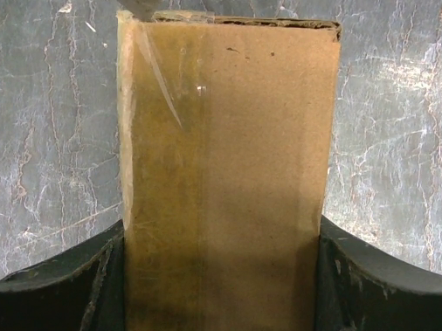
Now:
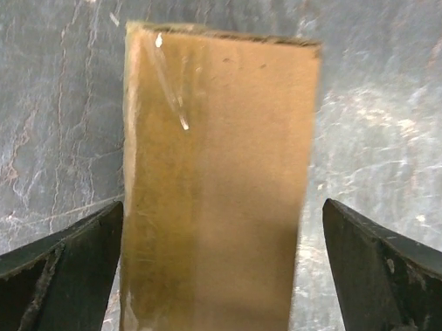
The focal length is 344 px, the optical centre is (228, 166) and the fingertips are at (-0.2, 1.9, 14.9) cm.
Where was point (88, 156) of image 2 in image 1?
[86, 167]
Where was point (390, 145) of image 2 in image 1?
[405, 114]
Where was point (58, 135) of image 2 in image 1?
[56, 150]
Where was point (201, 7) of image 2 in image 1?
out of view
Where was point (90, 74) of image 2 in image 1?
[76, 85]
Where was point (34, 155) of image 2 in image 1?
[38, 171]
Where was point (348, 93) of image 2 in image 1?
[348, 63]
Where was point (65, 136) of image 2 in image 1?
[63, 150]
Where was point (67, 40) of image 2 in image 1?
[50, 55]
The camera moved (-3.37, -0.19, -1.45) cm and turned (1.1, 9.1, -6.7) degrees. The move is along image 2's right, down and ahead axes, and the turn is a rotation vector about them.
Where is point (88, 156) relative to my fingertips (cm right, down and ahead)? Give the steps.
Match in image 1: (86, 167)
Lens distortion: small
With the camera's turn undone = (86, 167) rotated by (-1.1, -9.1, 6.7) degrees = (18, 153)
Shift in x = 18 - 88 = -70 px
Pixels from centre = 18 - 228 = -210 px
Depth = (focal length * move right - pixels from centre * move ahead) / shift = (344 * (-3.37) - (-210) * (-1.45)) / (-70) = (-1159.28 - 304.5) / (-70) = -1463.78 / (-70) = 20.9 cm
Right of the camera = (x - centre x) * depth / focal length = (88 - 228) * 20.9 / 344 = -8.5 cm
Down from the camera = (y - centre y) * depth / focal length = (156 - 166) * 20.9 / 344 = -0.6 cm
Offset = (right, down, depth) - fingertips = (-8.5, -0.6, 20.9) - (-0.2, 1.9, 14.9) = (-8.3, -2.5, 6.0) cm
Between the fingers? no
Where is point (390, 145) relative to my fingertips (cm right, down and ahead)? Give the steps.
Match in image 1: (405, 114)
Lens distortion: small
With the camera's turn undone = (405, 114) rotated by (-1.1, -9.1, 6.7) degrees = (344, 140)
Shift in x = 344 - 390 = -46 px
Pixels from centre = 344 - 228 = 116 px
Depth = (focal length * move right - pixels from centre * move ahead) / shift = (344 * (-3.37) - 116 * (-1.45)) / (-46) = (-1159.28 - (-168.2)) / (-46) = -991.08 / (-46) = 21.5 cm
Right of the camera = (x - centre x) * depth / focal length = (390 - 228) * 21.5 / 344 = 10.1 cm
Down from the camera = (y - centre y) * depth / focal length = (145 - 166) * 21.5 / 344 = -1.3 cm
Offset = (right, down, depth) - fingertips = (10.1, -1.3, 21.5) - (-0.2, 1.9, 14.9) = (10.3, -3.2, 6.6) cm
Between the fingers? no
